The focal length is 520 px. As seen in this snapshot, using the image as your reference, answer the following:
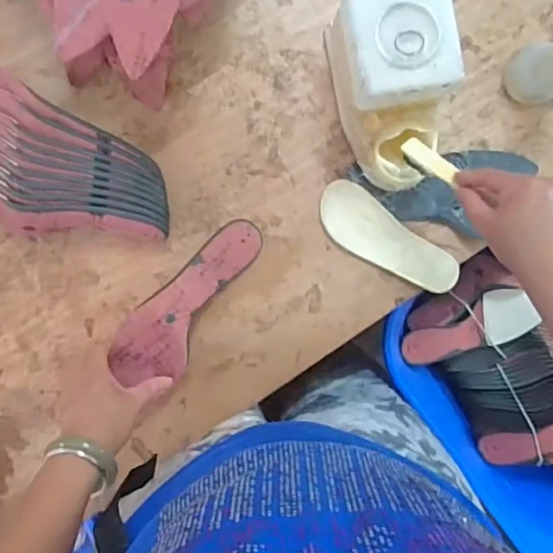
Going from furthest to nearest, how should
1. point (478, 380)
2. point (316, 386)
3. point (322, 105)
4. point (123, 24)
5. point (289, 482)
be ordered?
point (478, 380)
point (316, 386)
point (322, 105)
point (123, 24)
point (289, 482)

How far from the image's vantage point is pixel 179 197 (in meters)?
0.613

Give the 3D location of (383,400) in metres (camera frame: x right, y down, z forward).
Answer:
(0.134, 0.153, 0.667)

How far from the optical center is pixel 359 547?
26.3 cm

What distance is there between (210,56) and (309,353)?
374 millimetres

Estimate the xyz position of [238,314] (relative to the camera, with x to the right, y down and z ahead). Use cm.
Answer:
(-4.5, 4.4, 62.5)

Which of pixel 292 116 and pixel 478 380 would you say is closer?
pixel 292 116

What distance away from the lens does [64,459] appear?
18.91 inches

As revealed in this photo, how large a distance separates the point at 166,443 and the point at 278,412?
0.186m

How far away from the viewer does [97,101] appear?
59.4cm

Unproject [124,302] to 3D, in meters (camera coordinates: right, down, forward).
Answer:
(-0.180, 0.029, 0.623)

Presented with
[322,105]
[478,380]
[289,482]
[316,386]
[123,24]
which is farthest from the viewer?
[478,380]

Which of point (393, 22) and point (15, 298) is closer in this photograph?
point (393, 22)

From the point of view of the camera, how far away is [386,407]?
639mm

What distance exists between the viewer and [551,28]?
0.608m

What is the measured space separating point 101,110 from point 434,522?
0.532 m

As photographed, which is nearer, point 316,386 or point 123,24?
point 123,24

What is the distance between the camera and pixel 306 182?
0.619m

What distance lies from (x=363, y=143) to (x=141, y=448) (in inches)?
17.64

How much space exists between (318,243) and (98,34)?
0.328m

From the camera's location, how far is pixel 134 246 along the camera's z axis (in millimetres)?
613

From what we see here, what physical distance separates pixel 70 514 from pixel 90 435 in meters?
0.077

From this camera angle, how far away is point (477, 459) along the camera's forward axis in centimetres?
84.3
